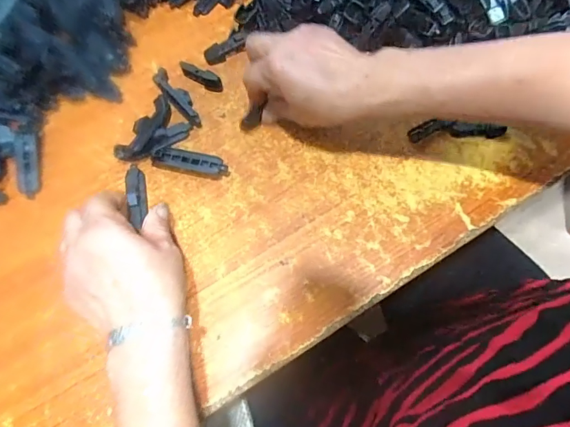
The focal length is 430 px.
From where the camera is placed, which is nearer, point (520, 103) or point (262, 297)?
point (520, 103)

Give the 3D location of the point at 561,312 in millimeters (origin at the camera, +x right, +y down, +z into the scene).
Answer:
(156, 56, 245)

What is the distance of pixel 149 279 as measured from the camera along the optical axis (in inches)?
11.96

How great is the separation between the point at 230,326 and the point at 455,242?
0.681 ft

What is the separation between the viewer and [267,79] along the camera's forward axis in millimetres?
355

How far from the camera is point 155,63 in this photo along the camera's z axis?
461 mm

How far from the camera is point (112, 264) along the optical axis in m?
0.297

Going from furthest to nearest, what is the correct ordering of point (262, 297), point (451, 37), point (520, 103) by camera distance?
point (451, 37) → point (262, 297) → point (520, 103)

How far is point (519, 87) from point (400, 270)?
0.167m

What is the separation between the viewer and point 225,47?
455 mm

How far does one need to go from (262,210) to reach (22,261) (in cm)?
21.9

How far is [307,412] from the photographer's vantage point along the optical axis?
0.438 metres

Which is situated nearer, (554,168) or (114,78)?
(554,168)

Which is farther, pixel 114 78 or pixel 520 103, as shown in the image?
pixel 114 78

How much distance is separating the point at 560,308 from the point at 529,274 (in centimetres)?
28.3

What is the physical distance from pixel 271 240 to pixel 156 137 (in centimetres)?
14.9

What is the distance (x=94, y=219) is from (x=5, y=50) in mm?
209

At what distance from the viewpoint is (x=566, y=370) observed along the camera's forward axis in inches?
8.65

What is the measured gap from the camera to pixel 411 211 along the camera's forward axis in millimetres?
393

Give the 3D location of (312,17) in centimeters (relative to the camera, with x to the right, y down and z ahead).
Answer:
(2.8, -19.7, 43.5)

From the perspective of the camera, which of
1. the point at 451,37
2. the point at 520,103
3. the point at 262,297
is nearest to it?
the point at 520,103

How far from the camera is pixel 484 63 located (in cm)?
30.2

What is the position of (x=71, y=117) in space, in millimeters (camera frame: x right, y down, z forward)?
(-218, -98, 442)
